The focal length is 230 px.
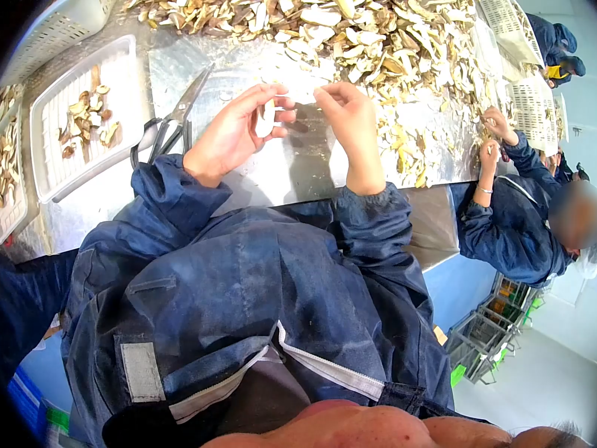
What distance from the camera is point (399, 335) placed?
19.7 centimetres

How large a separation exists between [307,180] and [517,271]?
0.697 metres

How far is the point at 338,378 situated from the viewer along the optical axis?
0.440 ft

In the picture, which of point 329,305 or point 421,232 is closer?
point 329,305

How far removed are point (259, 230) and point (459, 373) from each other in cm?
296.4

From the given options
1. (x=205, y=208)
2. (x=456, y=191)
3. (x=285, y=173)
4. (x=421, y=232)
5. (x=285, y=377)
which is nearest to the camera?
(x=285, y=377)

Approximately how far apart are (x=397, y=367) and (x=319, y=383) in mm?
81

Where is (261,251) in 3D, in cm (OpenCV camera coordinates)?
(-3.3, 2.4, 20.2)

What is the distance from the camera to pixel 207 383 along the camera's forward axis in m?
0.107

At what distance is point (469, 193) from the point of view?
73.4 centimetres

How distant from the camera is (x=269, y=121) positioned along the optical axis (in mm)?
301

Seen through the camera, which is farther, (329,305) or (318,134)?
(318,134)

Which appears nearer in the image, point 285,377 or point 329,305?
point 285,377

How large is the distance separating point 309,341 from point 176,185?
20.1 cm

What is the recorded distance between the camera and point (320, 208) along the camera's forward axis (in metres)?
0.475

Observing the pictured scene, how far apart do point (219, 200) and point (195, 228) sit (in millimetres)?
49

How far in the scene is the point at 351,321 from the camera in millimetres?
173

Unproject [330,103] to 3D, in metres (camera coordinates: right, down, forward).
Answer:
(0.042, -0.169, 0.289)

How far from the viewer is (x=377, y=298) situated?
0.845 ft

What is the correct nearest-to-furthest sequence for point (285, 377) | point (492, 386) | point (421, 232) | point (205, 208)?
point (285, 377)
point (205, 208)
point (421, 232)
point (492, 386)

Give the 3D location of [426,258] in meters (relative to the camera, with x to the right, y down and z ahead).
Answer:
(0.458, 0.125, 0.732)

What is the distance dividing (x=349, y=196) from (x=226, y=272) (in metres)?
0.218

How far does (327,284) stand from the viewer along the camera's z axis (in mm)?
189
